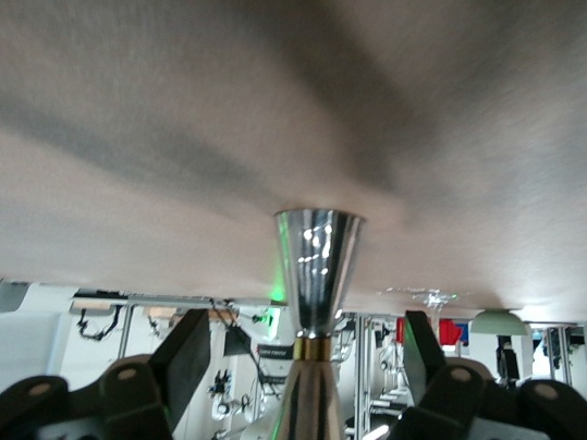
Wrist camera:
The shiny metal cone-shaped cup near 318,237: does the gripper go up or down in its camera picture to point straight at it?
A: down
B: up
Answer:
B
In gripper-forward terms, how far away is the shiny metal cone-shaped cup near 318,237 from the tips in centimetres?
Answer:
0.7 cm
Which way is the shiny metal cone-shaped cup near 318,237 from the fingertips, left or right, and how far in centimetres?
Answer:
right 0.5 cm
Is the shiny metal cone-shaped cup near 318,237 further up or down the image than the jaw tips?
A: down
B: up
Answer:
B
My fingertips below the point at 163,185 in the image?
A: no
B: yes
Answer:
B
